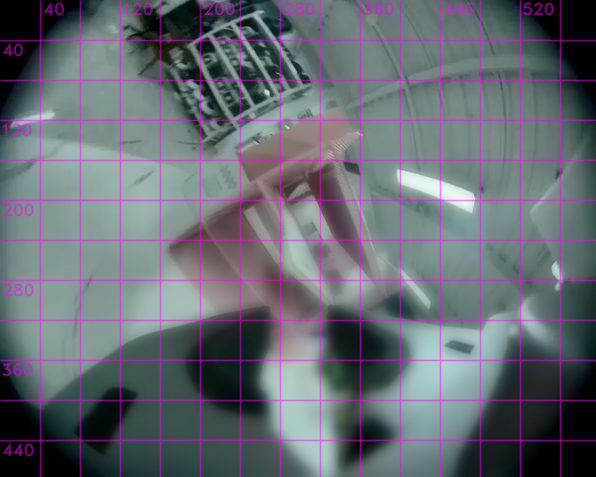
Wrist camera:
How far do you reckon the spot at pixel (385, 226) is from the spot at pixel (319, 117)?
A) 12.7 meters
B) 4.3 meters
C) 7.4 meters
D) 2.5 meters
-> B
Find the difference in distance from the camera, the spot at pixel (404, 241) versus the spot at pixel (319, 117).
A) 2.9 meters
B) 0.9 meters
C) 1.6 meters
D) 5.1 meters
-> A
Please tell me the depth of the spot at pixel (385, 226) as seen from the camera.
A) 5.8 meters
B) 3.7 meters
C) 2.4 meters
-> B
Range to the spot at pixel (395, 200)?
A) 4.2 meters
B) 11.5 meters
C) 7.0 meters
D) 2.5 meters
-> D
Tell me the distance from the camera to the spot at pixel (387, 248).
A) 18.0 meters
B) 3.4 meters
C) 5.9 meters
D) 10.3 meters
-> B
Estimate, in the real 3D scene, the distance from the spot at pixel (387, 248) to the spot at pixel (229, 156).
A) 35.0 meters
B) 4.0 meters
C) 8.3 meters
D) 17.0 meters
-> B
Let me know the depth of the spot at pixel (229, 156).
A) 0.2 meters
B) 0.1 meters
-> A
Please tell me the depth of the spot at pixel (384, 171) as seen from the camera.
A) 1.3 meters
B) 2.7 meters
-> B
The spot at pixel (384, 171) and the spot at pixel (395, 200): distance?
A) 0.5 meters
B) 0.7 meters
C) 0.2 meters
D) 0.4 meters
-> B
